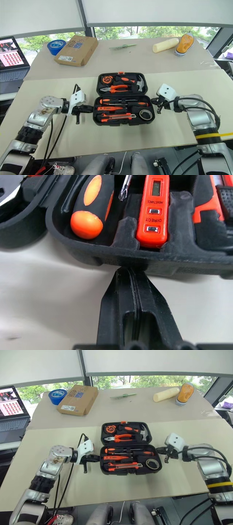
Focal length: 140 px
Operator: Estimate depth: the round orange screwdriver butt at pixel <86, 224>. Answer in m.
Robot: Roughly 0.097 metres.
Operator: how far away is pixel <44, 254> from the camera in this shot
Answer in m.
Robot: That's 0.112 metres.
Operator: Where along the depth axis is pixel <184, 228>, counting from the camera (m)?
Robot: The depth is 0.088 metres.
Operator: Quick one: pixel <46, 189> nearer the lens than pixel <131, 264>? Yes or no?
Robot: no
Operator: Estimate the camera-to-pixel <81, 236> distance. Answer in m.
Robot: Looks like 0.100 metres.
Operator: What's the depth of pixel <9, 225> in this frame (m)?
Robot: Roughly 0.093 metres.
